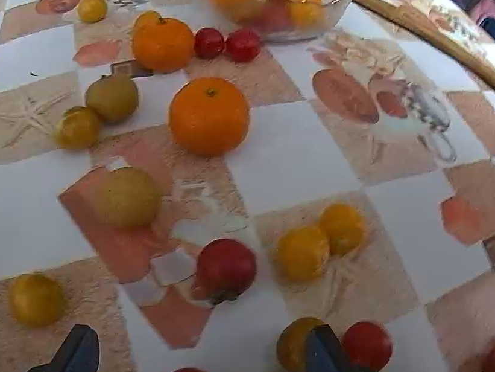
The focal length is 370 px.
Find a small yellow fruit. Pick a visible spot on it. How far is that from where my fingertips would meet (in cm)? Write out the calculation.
Where the fingertips would meet: pixel (198, 330), depth: about 13.1 cm
Small yellow fruit: pixel (345, 225), depth: about 14.8 cm
Forward = object depth - fingertip depth = 14.8 - 13.1 = 1.7 cm
Right of the fingertips: about 6.2 cm
Down from the fingertips: about -3.8 cm
Total distance = sqrt(forward^2 + right^2 + down^2) = sqrt(1.7^2 + 6.2^2 + (-3.8)^2) = 7.5 cm
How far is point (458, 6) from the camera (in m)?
0.806
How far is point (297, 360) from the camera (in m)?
0.128
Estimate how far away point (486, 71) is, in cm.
23.9
